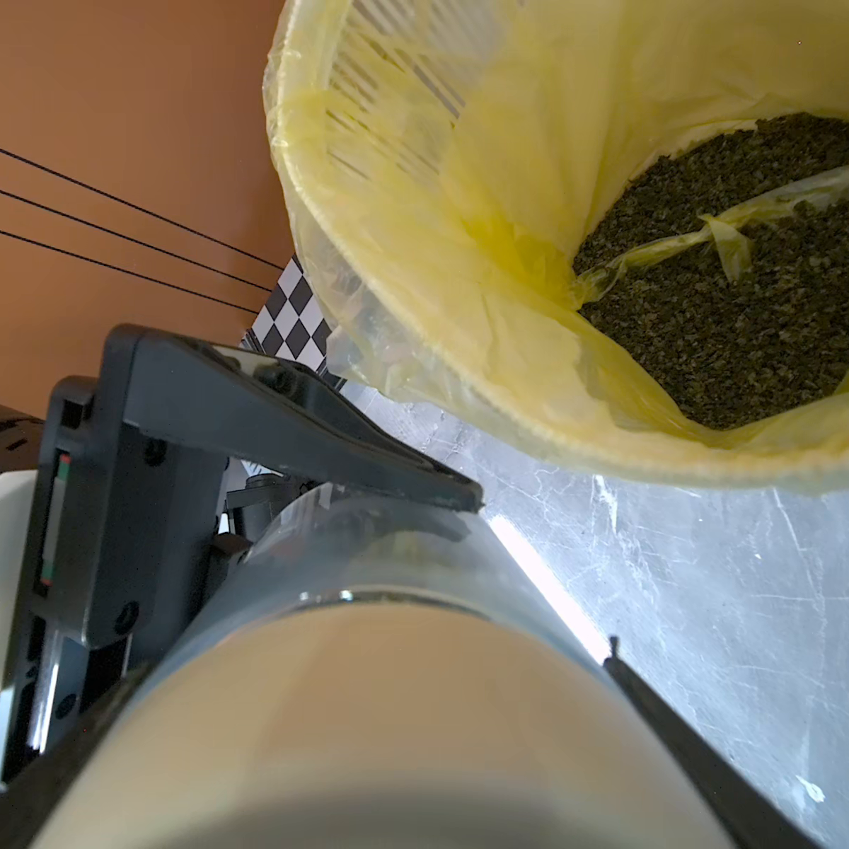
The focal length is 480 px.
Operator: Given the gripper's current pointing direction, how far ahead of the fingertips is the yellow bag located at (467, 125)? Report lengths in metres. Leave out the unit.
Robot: 0.231
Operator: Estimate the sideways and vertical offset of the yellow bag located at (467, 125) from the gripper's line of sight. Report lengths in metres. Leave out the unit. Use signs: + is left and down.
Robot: [-0.045, -0.103]
